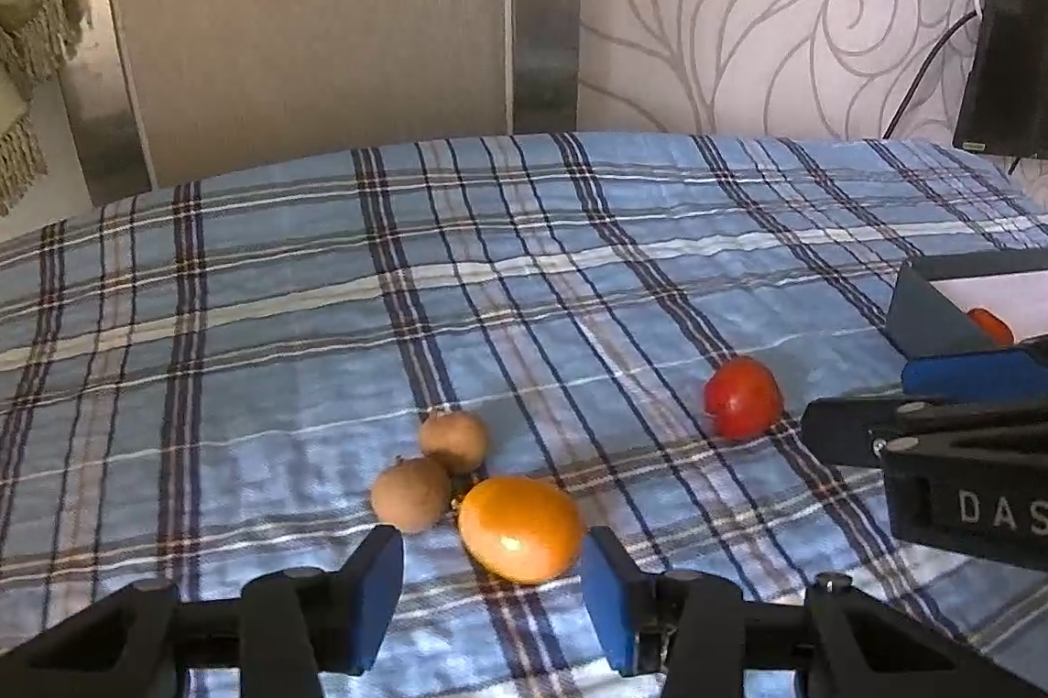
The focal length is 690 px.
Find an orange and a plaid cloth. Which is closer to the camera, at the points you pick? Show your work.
Orange: pixel (522, 528), depth ≈ 19.7 cm
Plaid cloth: pixel (176, 384), depth ≈ 28.1 cm
Compare the depths: 19.7 < 28.1
Closer to the camera: orange
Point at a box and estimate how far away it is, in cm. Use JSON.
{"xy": [1046, 289], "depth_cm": 31.4}
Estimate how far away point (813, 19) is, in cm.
55.5
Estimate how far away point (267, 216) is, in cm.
35.7
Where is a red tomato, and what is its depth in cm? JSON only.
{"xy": [741, 397], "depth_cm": 24.3}
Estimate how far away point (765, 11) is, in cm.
54.3
